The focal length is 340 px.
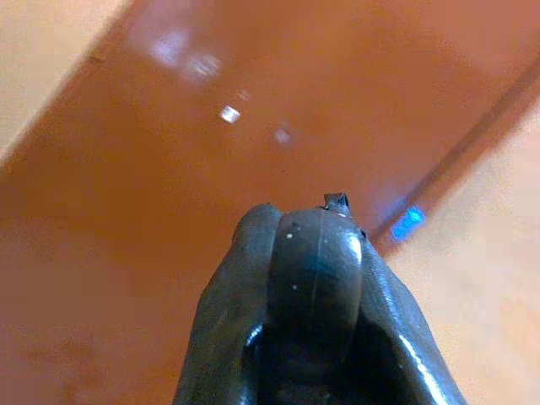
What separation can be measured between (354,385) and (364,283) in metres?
0.018

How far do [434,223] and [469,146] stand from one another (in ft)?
0.500

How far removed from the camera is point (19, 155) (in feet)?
2.798

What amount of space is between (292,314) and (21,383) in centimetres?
112.2

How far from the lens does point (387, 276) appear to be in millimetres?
66

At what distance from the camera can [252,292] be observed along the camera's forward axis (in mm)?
63

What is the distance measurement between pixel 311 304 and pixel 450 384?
0.026m

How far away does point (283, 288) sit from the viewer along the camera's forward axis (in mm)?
59

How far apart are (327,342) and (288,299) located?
10 mm

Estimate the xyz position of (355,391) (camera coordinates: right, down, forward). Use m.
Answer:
(0.015, 0.034, 0.059)

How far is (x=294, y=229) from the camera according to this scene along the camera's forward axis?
0.064 meters

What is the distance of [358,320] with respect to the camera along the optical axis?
59 mm

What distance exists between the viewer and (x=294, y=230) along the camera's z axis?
64 mm

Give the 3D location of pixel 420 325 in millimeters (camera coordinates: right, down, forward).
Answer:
(27, 23, 62)

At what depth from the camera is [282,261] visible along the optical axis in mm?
61

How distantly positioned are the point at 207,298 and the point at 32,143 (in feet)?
3.263

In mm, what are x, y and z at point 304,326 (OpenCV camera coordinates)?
(6, 22, 58)

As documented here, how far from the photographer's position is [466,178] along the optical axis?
0.622 m
